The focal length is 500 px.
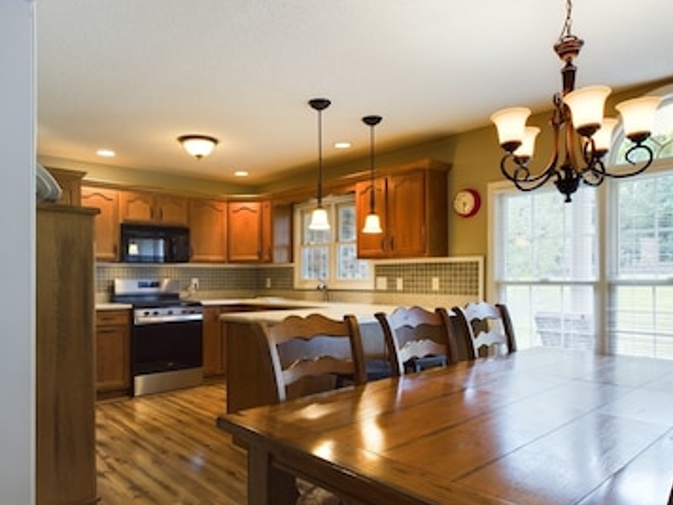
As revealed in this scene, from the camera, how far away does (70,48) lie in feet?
9.26

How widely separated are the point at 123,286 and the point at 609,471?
17.1 feet

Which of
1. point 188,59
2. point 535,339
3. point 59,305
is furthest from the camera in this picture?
point 535,339

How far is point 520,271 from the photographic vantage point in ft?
13.5

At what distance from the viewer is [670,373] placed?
7.06 ft

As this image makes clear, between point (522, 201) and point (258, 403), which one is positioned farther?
point (522, 201)

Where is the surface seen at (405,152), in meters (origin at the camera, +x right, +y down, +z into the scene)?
(0.65, -0.93, 4.91)

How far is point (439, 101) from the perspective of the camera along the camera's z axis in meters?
3.75

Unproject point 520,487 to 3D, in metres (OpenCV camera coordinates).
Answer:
(0.37, 0.48, 0.98)

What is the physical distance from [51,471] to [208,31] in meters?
2.28

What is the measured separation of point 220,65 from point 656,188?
2.94 metres

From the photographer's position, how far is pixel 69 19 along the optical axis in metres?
2.53

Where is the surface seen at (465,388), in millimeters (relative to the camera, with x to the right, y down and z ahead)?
(482, 519, 1851)

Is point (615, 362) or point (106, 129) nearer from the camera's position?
point (615, 362)

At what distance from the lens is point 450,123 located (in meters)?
4.26

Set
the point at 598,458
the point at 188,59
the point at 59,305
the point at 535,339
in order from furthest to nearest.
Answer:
the point at 535,339 → the point at 188,59 → the point at 59,305 → the point at 598,458

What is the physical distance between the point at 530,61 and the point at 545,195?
4.02 feet

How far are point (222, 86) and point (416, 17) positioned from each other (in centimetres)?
141

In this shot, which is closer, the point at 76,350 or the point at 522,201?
the point at 76,350

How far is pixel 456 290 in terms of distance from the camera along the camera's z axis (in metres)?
4.46

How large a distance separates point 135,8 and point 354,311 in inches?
99.3

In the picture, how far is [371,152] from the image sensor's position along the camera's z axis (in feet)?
16.6

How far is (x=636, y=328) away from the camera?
3.49 m
